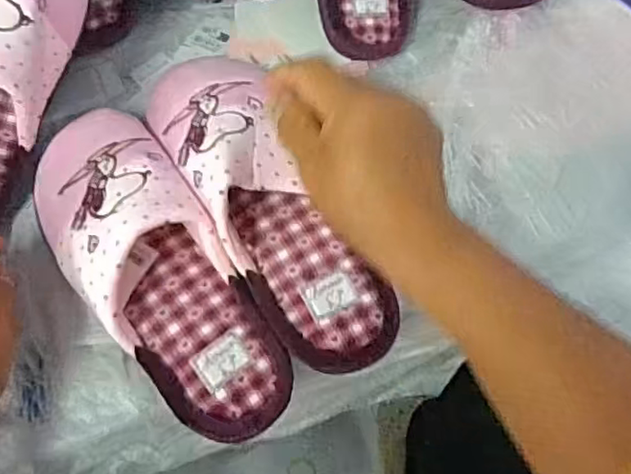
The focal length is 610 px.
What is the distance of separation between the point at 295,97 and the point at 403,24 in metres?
0.23

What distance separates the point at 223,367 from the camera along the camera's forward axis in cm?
39.5

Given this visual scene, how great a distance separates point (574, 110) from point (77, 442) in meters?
0.43

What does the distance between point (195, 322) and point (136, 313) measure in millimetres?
40

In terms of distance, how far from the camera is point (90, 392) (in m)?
0.41

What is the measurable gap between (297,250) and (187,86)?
0.15 meters

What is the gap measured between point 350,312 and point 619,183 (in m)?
0.23

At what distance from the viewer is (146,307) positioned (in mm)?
405

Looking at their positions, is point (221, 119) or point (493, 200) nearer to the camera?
point (221, 119)

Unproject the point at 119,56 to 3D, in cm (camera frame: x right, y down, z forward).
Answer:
(-18.1, -16.6, 52.3)

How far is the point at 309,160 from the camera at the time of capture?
33.8 cm

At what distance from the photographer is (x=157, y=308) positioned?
1.328 ft

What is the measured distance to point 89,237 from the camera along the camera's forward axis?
1.260 ft

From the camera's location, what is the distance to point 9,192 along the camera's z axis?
17.69 inches

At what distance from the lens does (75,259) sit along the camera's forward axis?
1.268ft

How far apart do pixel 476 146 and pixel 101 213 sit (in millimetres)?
283

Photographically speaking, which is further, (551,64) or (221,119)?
(551,64)

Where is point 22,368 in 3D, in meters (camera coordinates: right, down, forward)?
(-0.201, 0.088, 0.399)

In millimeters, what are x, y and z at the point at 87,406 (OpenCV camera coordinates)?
(-155, 112, 402)

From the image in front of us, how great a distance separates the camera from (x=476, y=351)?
1.063 ft
